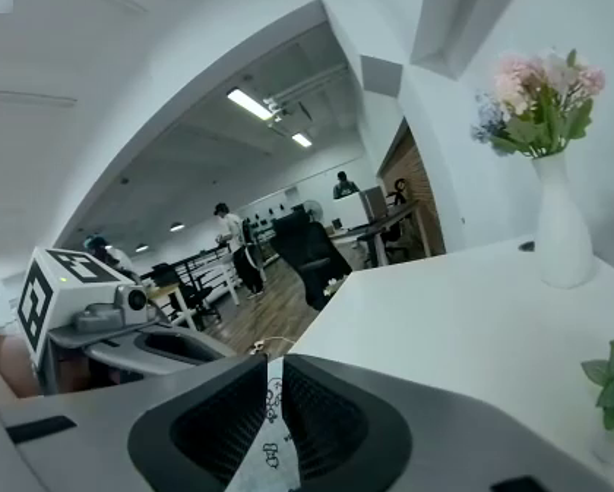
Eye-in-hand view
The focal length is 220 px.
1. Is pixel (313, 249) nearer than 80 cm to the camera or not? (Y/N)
N
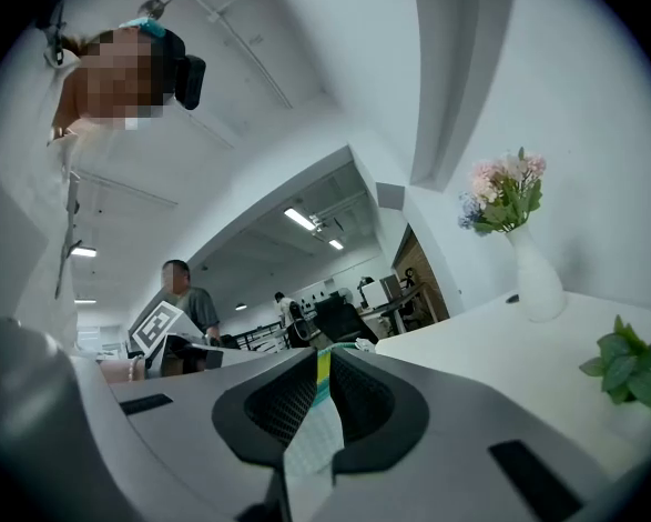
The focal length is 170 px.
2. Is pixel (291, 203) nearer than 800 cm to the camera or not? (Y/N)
Y
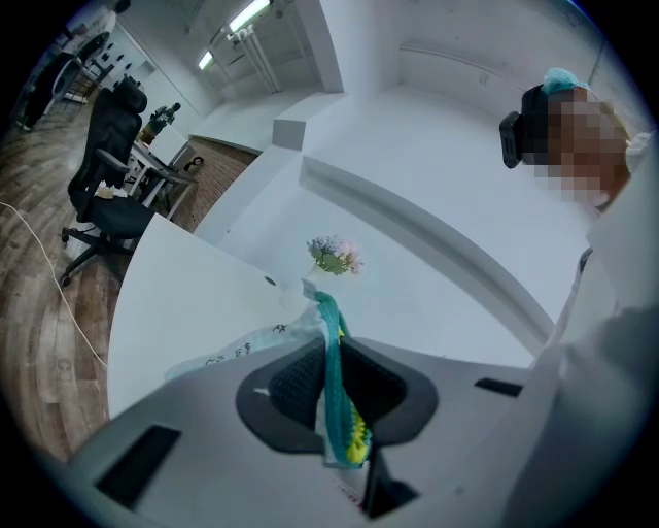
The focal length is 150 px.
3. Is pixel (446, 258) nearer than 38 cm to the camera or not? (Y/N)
N
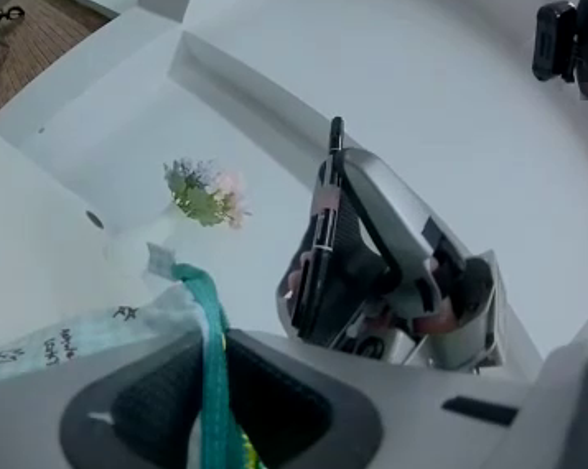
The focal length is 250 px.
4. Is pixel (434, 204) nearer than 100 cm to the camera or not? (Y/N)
Y
